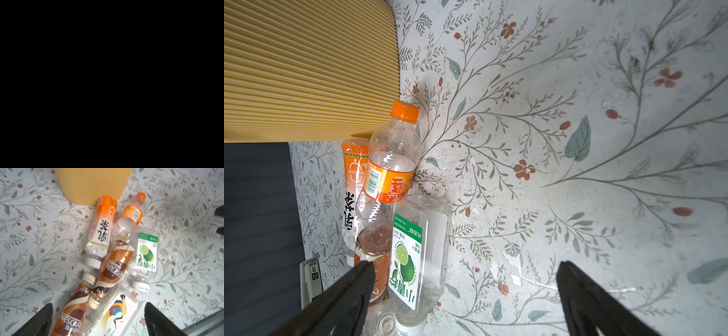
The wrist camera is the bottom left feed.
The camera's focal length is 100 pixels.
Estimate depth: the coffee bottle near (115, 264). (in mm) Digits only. 221
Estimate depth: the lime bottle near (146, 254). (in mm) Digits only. 252
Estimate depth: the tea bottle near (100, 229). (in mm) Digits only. 245
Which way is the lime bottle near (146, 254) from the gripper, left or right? right
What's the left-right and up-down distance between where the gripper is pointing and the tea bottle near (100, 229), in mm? right 9 and up 27
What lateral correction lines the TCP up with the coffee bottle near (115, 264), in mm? right 42
